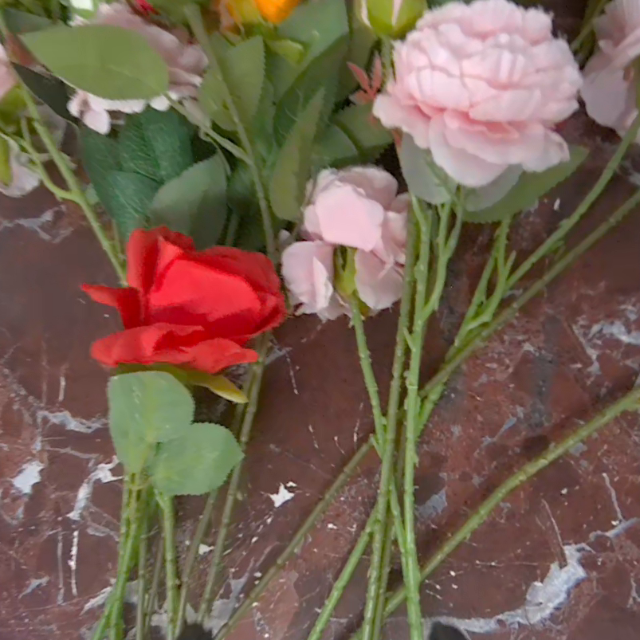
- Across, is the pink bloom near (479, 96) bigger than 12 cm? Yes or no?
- no
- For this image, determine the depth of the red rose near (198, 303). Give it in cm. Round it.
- 23 cm
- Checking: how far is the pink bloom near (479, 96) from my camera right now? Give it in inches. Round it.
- 7 in
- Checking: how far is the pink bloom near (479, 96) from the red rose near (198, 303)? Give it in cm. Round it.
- 13 cm
